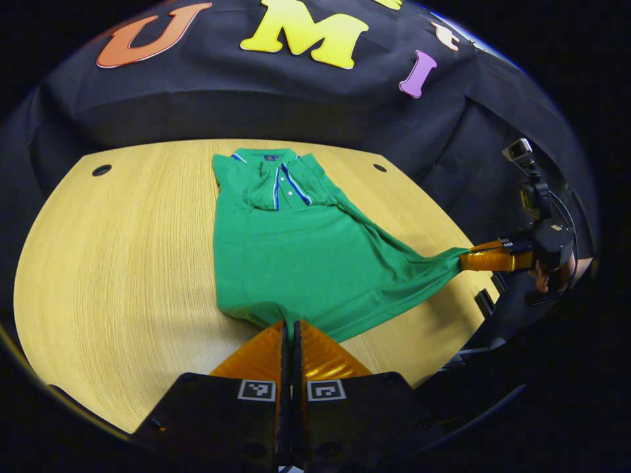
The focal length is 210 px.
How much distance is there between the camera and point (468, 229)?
3.229 feet

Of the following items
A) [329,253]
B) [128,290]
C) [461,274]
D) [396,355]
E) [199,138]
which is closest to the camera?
[128,290]

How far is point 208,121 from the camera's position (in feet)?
1.457

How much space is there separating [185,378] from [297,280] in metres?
0.200

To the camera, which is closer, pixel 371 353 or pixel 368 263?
pixel 371 353

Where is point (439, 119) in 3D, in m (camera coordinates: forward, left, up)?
(0.687, -0.578, 0.595)

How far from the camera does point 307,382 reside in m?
0.066

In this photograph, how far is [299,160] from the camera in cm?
47.7

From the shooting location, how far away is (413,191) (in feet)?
1.932

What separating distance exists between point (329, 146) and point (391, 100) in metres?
0.322

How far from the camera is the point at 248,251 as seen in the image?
0.861 ft

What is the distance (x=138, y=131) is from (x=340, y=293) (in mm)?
665

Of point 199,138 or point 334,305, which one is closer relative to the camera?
point 334,305

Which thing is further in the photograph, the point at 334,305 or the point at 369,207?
the point at 369,207

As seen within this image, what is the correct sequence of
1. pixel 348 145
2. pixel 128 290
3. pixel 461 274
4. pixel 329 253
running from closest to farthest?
pixel 128 290 < pixel 329 253 < pixel 461 274 < pixel 348 145

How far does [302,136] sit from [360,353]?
66.6 centimetres

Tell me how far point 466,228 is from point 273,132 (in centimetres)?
112.5

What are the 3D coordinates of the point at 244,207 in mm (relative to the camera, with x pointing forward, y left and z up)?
(313, 111, 52)

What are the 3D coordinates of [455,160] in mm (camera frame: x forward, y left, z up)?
(780, -681, 410)

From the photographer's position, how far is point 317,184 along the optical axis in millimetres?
414

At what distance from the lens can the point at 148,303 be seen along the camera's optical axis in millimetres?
171

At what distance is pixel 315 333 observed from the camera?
0.126 m

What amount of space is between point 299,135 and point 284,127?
6.2 cm
